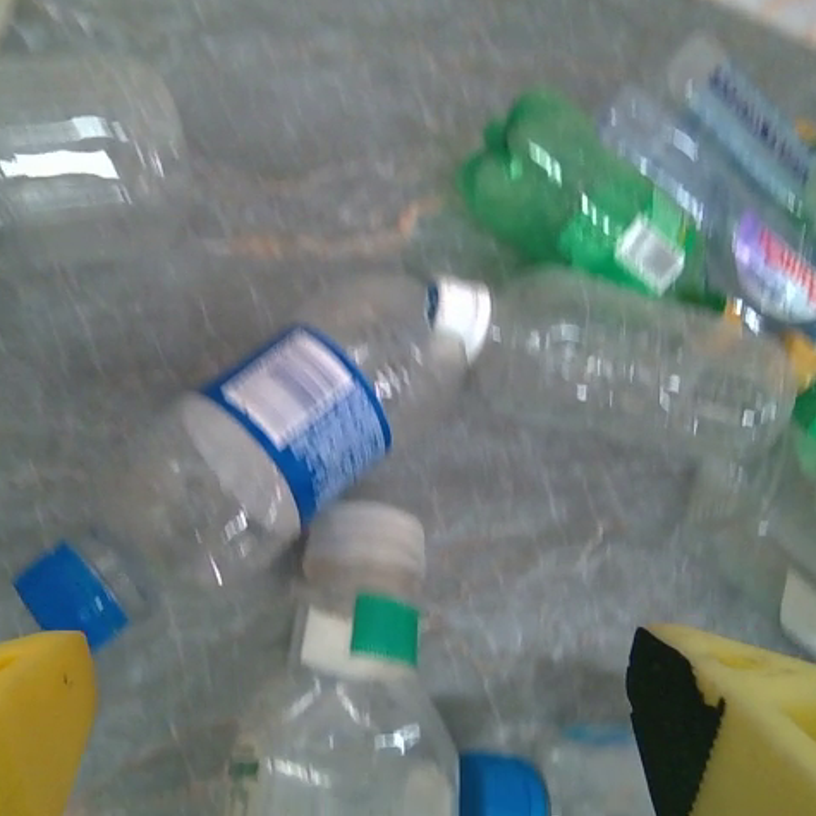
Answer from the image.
<question>Which direction on screen, down or up, brings the green bottle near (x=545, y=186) to the blue cap near (x=67, y=598)? Answer in JSON.</question>
<answer>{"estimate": "down"}</answer>
<question>Picture the camera frozen in place: which way must the blue cap near (x=67, y=598) move to reach the horizontal centre of the image? Answer in JSON.</question>
<answer>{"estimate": "right"}</answer>
<question>Someone wants to drag the green bottle to the blue cap near (x=67, y=598). Do they drag it right or left in the picture? Answer in JSON.</question>
<answer>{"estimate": "left"}</answer>
<question>The green bottle is fixed. To meet it, should the blue cap near (x=67, y=598) go farther from the camera or closer to the camera? Reply with one of those two words. Answer in JSON.</question>
<answer>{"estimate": "farther"}</answer>
